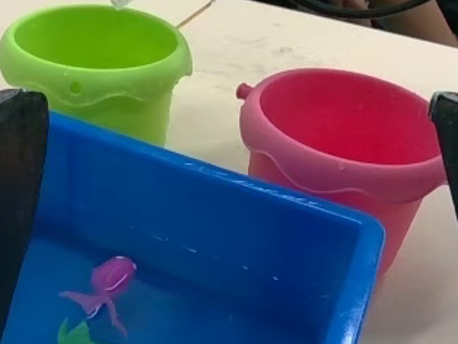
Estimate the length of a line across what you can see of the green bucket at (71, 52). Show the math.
Physical size: about 10.3 cm
Edge pixels: (8, 31), (174, 86)
Size in the image = sqrt((174 - 8)^2 + (86 - 31)^2) = 175 px
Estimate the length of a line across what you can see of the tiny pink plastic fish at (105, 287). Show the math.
Physical size: about 3.3 cm
Edge pixels: (91, 317), (120, 256)
Size in the image = sqrt((120 - 91)^2 + (317 - 256)^2) = 68 px
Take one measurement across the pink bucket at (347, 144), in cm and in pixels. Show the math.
Physical size: about 9.9 cm
Edge pixels: (264, 82), (421, 200)
Size in the image = sqrt((421 - 264)^2 + (200 - 82)^2) = 196 px
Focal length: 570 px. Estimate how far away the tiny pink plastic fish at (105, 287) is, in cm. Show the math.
Depth = focal length * physical size / size in the image = 570 * 3.3 / 68 = 27.7 cm
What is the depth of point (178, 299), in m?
0.27
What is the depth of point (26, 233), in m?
0.09
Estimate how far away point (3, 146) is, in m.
0.08
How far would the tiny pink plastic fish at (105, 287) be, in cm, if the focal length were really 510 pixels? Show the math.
Depth = focal length * physical size / size in the image = 510 * 3.3 / 68 = 24.8 cm
